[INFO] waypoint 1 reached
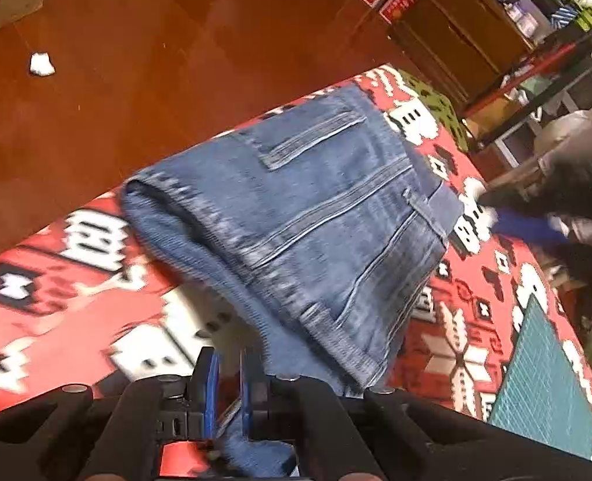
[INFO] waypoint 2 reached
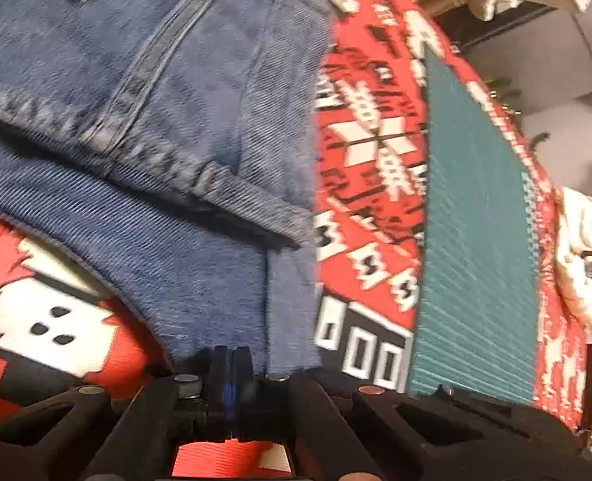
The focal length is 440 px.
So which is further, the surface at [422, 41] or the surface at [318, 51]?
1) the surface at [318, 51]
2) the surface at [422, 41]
2

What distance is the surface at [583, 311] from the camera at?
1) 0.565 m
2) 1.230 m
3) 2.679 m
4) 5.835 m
1

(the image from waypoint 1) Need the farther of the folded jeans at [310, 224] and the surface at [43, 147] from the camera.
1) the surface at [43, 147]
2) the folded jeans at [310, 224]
1

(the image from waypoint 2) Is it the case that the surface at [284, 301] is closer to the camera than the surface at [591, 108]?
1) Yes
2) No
1

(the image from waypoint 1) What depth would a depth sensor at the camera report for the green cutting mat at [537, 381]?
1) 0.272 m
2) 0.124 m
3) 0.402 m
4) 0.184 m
3

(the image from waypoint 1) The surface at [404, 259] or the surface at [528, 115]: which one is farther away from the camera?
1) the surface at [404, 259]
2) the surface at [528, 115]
2

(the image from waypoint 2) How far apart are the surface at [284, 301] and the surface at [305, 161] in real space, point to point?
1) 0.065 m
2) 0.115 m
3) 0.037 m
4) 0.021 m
1

